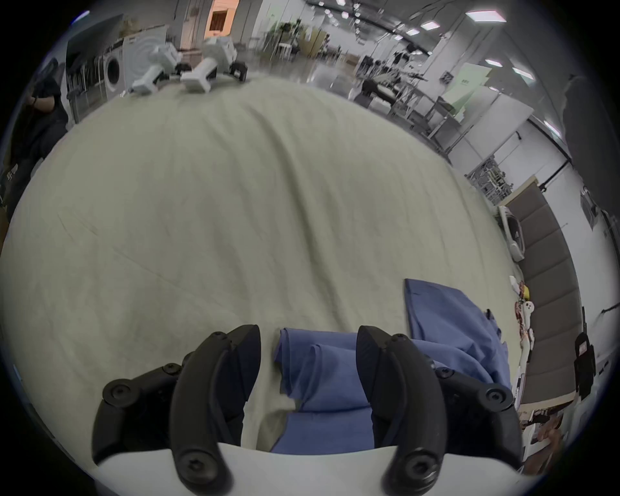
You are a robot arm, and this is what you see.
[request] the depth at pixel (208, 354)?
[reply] 6.5 centimeters from the camera.
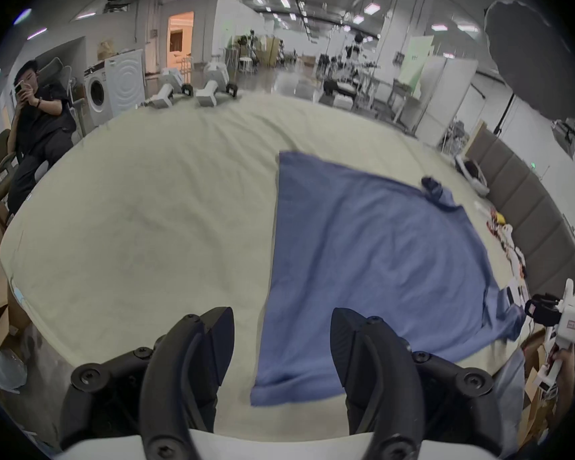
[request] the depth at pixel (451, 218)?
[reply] 43.0 centimeters from the camera.
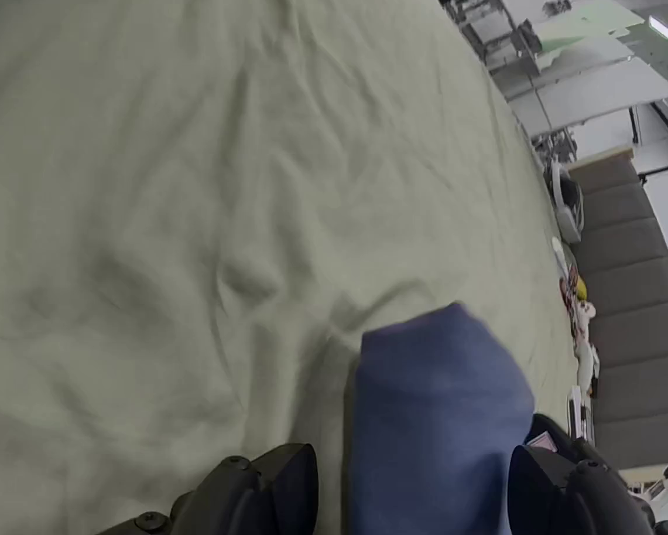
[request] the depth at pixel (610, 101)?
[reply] 193.4 centimeters from the camera.
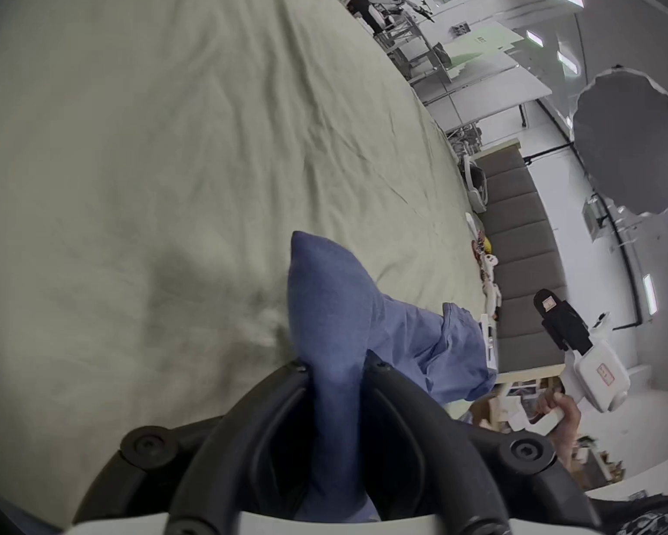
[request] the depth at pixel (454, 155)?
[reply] 106.1 centimeters from the camera.
